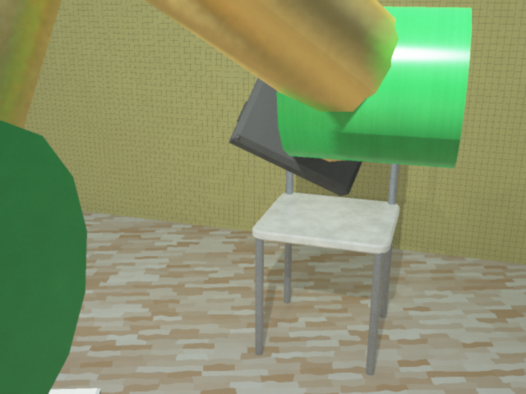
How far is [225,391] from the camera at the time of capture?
1.879 m

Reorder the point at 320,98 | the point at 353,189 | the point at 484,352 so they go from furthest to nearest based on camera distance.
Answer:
the point at 353,189
the point at 484,352
the point at 320,98

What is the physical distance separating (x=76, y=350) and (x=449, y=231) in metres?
1.726

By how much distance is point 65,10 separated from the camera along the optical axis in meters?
3.044

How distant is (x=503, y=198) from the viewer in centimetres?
270.2

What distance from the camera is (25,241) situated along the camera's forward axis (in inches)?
5.98

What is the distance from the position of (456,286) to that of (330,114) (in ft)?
7.944

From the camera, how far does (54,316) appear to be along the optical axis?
167mm

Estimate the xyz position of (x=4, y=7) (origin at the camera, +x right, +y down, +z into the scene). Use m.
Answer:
(-0.068, -0.050, 0.158)

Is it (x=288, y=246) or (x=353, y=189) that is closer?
(x=288, y=246)

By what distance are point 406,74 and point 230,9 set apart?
0.310 feet

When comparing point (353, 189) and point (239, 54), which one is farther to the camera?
point (353, 189)

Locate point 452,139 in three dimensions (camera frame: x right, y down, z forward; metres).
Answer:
(0.091, -0.028, 0.291)

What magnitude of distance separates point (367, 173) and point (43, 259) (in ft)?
9.017

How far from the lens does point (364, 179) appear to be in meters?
2.862

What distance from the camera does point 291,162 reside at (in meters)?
0.457

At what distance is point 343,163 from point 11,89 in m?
0.329

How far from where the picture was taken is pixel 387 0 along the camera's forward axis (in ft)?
8.488

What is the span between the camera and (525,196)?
8.766 ft

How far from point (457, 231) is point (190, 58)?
1.513 meters

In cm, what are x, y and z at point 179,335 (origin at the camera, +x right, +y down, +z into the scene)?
(-30.2, 50.1, 218.1)

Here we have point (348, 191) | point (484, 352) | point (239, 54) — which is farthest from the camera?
point (484, 352)

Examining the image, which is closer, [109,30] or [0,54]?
[0,54]
